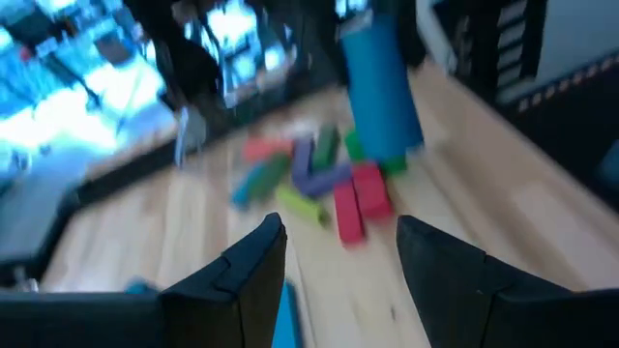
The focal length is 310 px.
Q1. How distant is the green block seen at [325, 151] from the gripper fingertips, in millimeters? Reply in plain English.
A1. The distance separating the green block seen at [325, 151] from the fingertips is 309mm.

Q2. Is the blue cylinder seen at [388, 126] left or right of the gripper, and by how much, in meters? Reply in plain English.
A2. In the left-right direction, the blue cylinder seen at [388, 126] is displaced from the claw by 0.024m to the right.

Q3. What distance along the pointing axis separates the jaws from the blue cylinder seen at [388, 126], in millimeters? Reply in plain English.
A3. Along where the gripper points, the separation between its tips and the blue cylinder seen at [388, 126] is 45mm.

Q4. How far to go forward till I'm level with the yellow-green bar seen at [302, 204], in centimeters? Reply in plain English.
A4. Only counting the approach direction, the yellow-green bar seen at [302, 204] is forward of the fingertip plane by 23.5cm.

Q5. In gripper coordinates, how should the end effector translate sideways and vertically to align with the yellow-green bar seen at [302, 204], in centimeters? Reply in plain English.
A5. To line the gripper up with the yellow-green bar seen at [302, 204] in its own frame, it should move 2.3cm to the left and 9.8cm down.

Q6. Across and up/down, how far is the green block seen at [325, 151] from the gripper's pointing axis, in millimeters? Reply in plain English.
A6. To center the green block seen at [325, 151] on the tool axis, the gripper moves 6mm to the right and 54mm down.

